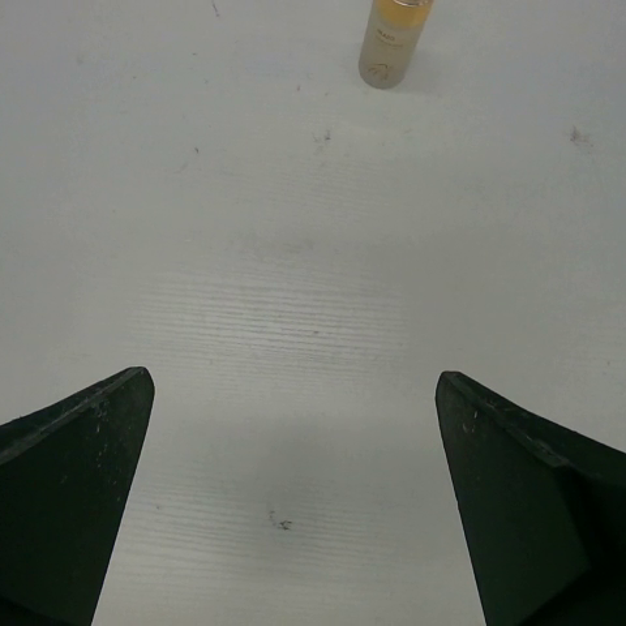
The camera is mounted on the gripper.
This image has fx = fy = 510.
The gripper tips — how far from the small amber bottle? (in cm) 27.3
